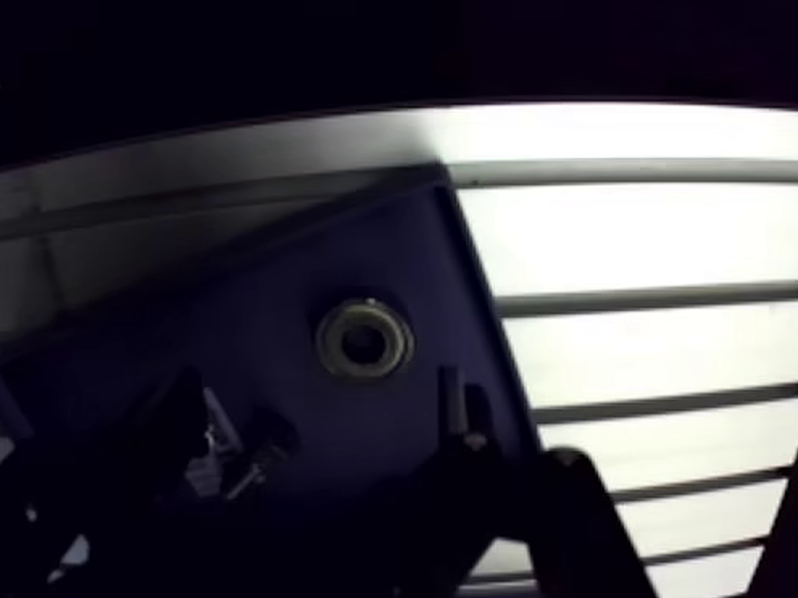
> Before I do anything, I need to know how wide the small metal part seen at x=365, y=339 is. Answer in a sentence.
The small metal part seen at x=365, y=339 has a width of 0.034 m.
